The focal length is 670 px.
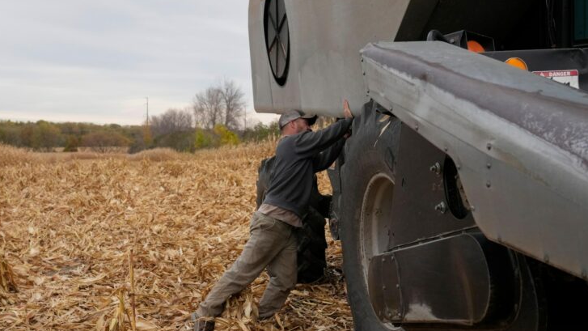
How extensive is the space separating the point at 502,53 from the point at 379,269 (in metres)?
1.13

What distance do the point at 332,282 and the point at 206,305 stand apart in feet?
4.61

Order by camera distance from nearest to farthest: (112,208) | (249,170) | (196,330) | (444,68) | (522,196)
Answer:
(522,196) < (444,68) < (196,330) < (112,208) < (249,170)

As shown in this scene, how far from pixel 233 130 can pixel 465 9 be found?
51151 mm

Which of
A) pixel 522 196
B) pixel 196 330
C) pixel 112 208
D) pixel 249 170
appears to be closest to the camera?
pixel 522 196

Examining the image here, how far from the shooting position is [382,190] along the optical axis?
370 cm

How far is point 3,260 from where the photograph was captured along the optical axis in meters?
6.15

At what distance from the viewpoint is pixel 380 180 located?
11.9 feet

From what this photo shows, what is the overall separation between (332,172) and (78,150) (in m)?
27.2

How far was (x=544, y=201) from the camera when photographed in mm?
1932

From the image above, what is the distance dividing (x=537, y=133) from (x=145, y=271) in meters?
5.17

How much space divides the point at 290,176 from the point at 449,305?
232cm

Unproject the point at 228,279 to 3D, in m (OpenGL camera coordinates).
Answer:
(-0.48, -0.84, -4.95)

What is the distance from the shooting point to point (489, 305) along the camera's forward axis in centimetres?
239

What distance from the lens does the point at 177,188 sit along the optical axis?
1292 cm

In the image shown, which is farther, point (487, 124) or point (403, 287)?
point (403, 287)

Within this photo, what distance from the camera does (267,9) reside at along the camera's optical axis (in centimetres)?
643

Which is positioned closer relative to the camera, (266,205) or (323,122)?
(266,205)

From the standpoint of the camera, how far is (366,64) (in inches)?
119

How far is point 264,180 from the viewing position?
573 centimetres

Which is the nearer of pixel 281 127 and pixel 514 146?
pixel 514 146

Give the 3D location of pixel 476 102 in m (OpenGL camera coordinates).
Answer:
(0.61, 0.21, -2.23)

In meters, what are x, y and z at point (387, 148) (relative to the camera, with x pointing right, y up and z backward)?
(0.47, 0.09, -3.37)
